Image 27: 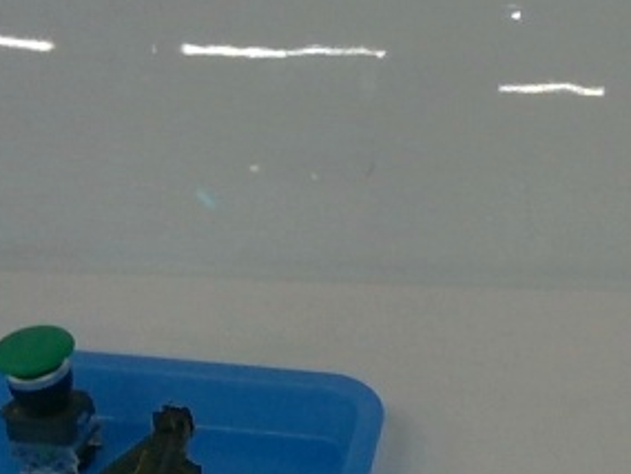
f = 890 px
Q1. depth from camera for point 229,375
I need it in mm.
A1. 500

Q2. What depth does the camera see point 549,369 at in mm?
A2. 534

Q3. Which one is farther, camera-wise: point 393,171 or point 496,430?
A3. point 393,171

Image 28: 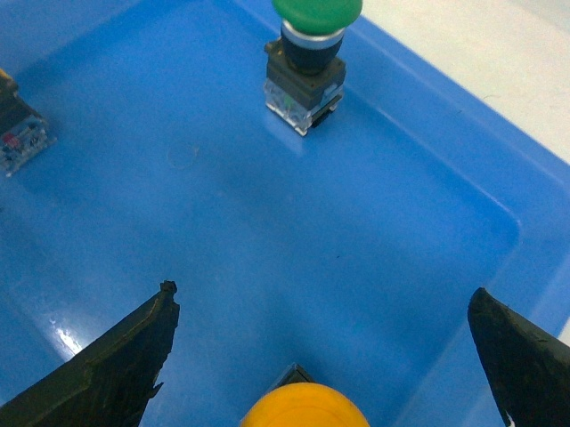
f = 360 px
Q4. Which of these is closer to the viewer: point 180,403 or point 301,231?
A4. point 180,403

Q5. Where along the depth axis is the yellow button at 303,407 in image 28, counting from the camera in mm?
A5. 91

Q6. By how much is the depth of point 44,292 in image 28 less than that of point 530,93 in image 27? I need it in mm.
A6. 441

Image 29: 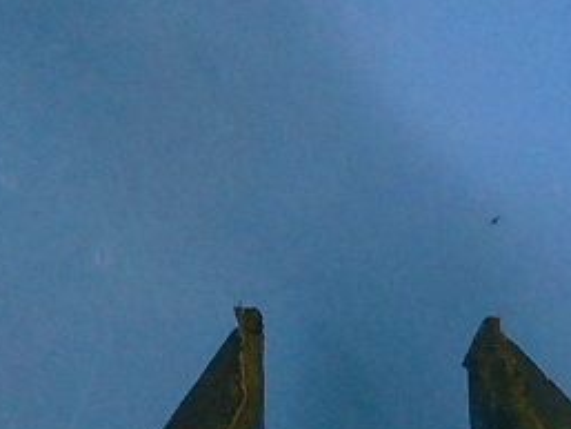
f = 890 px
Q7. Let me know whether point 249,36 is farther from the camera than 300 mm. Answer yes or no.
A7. No

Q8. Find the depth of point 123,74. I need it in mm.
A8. 137

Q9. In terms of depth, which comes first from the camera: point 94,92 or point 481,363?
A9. point 481,363

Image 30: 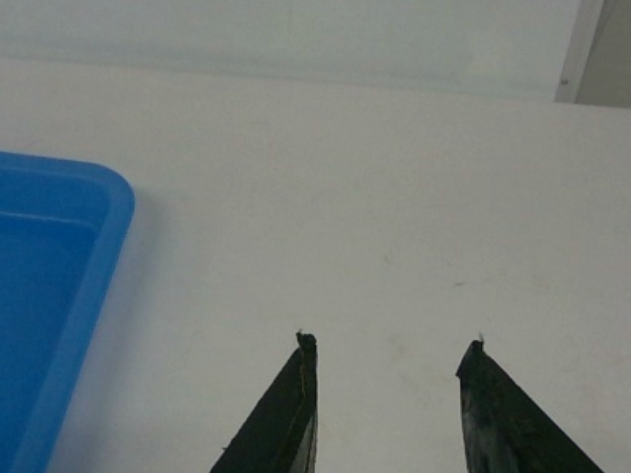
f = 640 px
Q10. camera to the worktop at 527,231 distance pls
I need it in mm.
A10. 417

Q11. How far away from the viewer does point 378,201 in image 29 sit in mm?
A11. 143

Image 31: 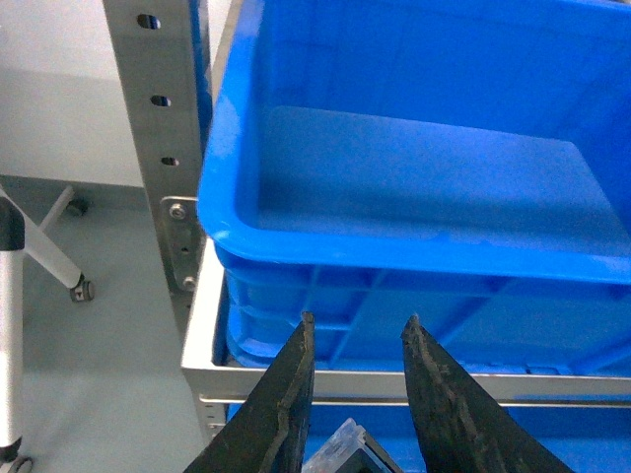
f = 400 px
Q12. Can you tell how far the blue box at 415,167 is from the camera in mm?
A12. 439

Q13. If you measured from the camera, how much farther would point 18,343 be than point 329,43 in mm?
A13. 395

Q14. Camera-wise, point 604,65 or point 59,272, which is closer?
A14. point 604,65

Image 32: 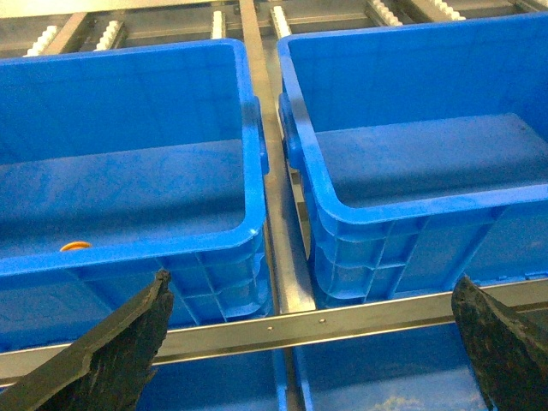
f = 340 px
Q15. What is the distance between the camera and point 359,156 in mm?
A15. 528

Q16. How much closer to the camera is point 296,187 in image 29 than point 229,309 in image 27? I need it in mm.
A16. 478

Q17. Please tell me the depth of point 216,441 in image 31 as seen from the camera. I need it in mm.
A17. 63

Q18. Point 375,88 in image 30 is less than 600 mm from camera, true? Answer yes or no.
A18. Yes

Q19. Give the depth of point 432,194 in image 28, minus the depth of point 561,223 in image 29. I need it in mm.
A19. 51

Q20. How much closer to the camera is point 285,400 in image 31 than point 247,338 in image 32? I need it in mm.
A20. 309

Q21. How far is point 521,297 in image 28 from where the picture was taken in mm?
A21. 163

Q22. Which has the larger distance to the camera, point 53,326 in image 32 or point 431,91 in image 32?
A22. point 431,91 in image 32

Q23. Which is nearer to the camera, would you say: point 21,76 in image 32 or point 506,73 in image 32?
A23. point 21,76 in image 32

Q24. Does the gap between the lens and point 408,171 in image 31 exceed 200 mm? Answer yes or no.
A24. Yes

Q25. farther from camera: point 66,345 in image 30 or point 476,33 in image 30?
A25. point 476,33 in image 30

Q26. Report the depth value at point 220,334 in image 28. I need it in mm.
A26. 166

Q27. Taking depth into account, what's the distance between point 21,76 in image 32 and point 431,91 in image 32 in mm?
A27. 569

